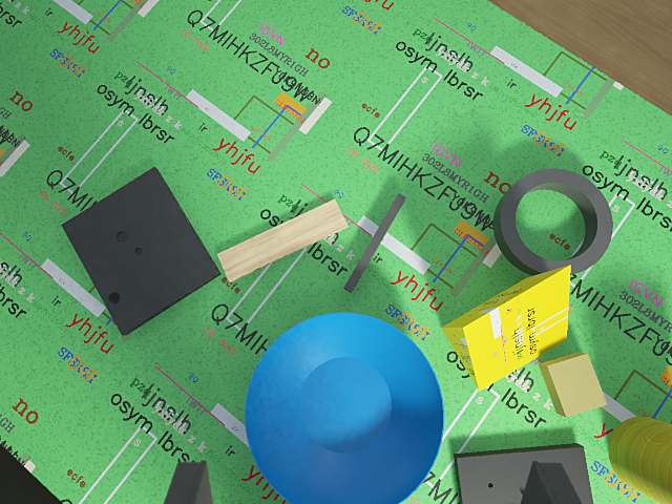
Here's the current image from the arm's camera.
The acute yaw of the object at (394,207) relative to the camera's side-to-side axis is 60 degrees.
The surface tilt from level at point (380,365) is 39 degrees.
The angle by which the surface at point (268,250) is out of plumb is 90 degrees.
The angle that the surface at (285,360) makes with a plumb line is 44 degrees.
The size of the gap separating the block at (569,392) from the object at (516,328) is 0.006m.
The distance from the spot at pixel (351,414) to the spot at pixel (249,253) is 0.184m.
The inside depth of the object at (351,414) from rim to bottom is 0.044m.
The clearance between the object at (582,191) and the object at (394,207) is 0.090m.
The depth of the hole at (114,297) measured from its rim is 0.008m.
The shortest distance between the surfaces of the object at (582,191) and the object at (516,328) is 0.004m.
